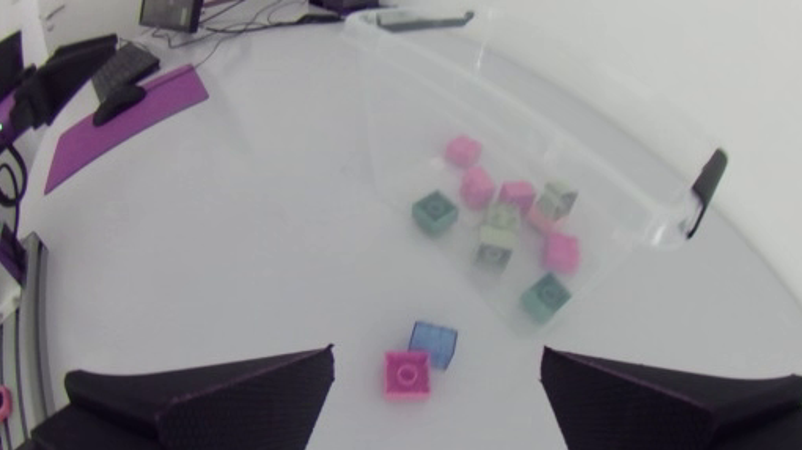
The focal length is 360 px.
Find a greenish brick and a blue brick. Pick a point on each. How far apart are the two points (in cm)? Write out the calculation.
Greenish brick: at (436, 213), depth ≈ 30.3 cm
Blue brick: at (433, 339), depth ≈ 24.6 cm
Difference across the image ≈ 9.6 cm
Depth difference = 30.3 − 24.6 = 5.7 cm
Distance = √(difference across the image² + depth difference²) = √(9.6² + 5.7²) = 11.2 cm
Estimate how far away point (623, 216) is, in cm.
14.4
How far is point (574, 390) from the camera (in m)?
0.09
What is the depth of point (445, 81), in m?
0.19
